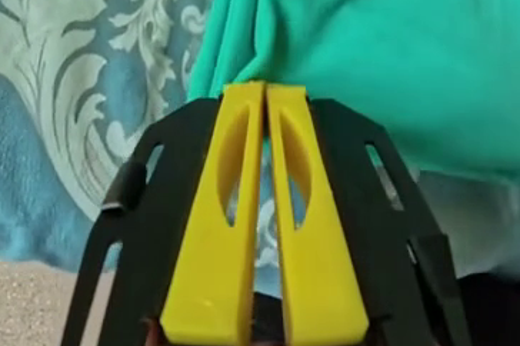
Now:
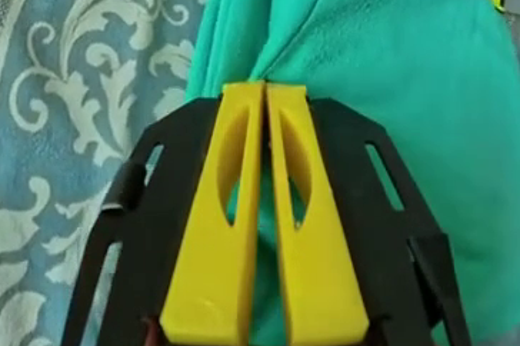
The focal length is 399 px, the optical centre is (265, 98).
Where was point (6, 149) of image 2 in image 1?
out of view
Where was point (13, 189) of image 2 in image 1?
out of view
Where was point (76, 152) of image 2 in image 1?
out of view
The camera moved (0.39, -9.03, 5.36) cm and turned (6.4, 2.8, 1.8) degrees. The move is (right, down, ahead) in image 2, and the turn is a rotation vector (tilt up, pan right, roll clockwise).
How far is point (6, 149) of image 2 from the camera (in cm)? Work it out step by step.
Same point in image 1: out of view, so can't triangulate
Estimated depth ≈ 17.3 cm
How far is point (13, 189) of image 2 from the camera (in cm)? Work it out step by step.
Same point in image 1: out of view, so can't triangulate
Estimated depth ≈ 17.0 cm
